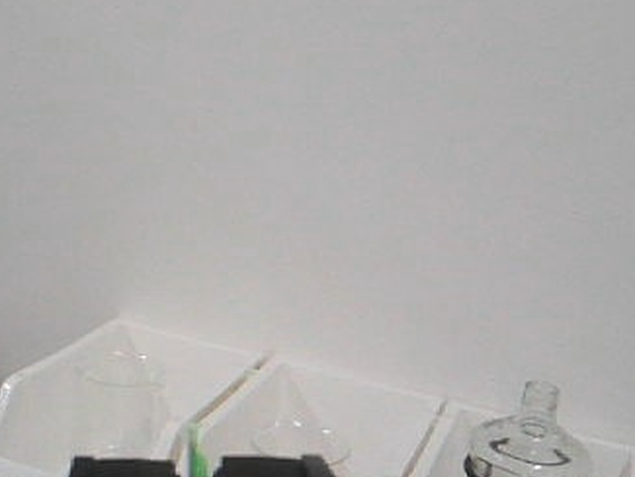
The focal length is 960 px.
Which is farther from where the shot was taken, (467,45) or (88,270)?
(88,270)

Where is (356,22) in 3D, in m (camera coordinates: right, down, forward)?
(0.031, -0.175, 0.801)

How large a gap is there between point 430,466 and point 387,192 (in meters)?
0.230

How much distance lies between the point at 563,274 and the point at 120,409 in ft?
1.312

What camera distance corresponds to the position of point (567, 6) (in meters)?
0.753

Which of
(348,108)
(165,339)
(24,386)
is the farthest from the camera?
(165,339)

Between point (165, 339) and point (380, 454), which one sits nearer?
point (380, 454)

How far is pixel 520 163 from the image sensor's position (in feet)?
2.575

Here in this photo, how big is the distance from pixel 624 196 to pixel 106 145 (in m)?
0.447

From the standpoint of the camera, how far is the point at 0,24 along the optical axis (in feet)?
2.957

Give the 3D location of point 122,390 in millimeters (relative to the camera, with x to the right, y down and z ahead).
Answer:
(-179, 140, 871)

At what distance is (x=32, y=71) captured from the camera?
2.956 ft

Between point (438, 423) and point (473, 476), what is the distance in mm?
117

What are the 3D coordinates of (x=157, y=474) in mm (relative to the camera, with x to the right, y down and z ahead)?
(-19, 28, 112)

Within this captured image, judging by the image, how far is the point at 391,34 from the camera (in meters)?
0.794

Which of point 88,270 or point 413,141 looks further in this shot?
point 88,270

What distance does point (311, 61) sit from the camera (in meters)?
0.818

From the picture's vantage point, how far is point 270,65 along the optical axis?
0.829 m

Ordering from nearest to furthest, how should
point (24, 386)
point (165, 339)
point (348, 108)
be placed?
point (24, 386) < point (348, 108) < point (165, 339)

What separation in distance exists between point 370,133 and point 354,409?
0.239m

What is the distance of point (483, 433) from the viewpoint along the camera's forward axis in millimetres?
698

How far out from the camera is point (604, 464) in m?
0.789

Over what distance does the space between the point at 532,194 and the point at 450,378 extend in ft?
0.557
